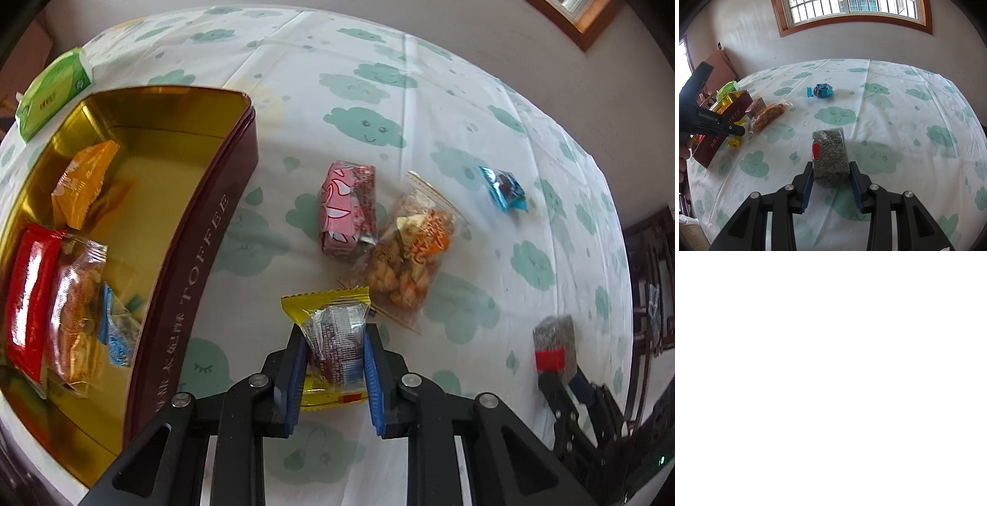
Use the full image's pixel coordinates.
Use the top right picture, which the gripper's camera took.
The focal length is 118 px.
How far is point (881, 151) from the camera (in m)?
0.136
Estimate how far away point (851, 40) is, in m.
0.813
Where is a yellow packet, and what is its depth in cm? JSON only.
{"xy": [734, 141], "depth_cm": 16.5}
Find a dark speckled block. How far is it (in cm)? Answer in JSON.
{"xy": [829, 156], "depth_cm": 11.0}
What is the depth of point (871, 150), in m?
0.139
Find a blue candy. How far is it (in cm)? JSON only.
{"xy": [821, 91], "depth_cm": 21.8}
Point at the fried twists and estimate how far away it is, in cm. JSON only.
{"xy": [767, 116], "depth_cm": 19.8}
